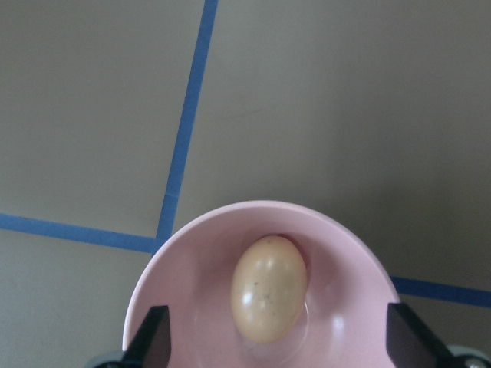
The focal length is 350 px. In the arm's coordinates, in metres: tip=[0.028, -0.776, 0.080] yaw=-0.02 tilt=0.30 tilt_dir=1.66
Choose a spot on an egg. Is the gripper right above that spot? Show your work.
Egg: at (268, 287)
Going straight down, the gripper lands at: (272, 303)
Offset right in the picture: about -0.002 m
Offset up in the picture: about 0.008 m
Picture right, in the arm's axes = (cos(yaw), sin(yaw)) = (cos(-0.02), sin(-0.02)) = (1.000, -0.020)
Picture up, in the arm's axes = (-sin(yaw), cos(yaw)) = (0.020, 1.000)
Move = offset right * picture right + offset up * picture up = -0.002 * (1.000, -0.020) + 0.008 * (0.020, 1.000) = (-0.002, 0.008) m
Target = tip + move = (0.028, -0.776) + (-0.002, 0.008) = (0.026, -0.768) m
Length of the move = sqrt((-0.002)^2 + 0.008^2) = 0.008 m
Lined up (within 0.02 m)? 0.008 < 0.02, so yes
